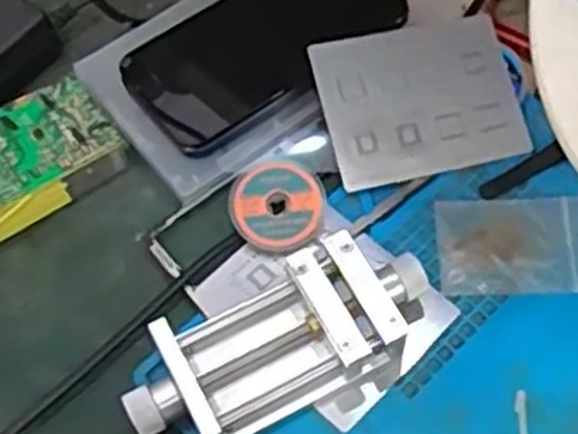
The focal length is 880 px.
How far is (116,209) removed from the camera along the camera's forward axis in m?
0.452

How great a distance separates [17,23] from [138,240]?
13.8cm

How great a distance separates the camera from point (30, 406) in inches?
15.59

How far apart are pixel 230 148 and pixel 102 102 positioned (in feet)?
0.241

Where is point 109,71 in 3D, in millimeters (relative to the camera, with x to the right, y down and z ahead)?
(-94, -76, 473)

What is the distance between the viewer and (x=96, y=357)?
0.403 m

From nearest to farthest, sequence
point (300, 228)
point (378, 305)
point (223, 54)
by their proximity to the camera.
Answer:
point (378, 305), point (300, 228), point (223, 54)

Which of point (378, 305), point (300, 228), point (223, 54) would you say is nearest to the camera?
point (378, 305)

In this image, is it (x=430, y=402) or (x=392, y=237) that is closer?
(x=430, y=402)

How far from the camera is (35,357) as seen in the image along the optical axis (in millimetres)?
413

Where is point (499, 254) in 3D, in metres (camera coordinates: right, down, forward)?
(0.101, 0.018, 0.419)

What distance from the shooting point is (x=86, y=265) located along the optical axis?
43.7 cm

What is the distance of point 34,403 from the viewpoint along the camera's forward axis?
0.395 m

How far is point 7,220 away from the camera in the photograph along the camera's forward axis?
0.437m

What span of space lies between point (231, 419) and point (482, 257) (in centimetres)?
14.2

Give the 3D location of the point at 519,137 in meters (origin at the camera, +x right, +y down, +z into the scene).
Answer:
(0.117, -0.041, 0.446)

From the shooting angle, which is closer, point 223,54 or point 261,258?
point 261,258

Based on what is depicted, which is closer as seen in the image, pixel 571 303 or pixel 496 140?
pixel 571 303

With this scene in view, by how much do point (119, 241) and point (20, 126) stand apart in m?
0.078

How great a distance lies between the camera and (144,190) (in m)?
0.460

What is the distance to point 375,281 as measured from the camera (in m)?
0.386

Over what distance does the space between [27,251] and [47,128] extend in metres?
0.062

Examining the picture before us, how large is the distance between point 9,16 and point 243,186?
0.544ft
